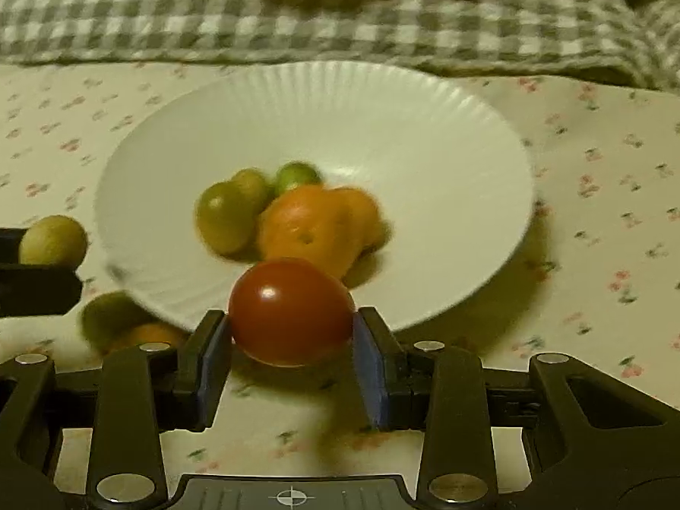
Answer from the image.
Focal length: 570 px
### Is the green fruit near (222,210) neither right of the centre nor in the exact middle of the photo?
yes

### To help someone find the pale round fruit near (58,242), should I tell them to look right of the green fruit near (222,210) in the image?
no

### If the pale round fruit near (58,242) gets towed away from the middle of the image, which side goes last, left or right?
right

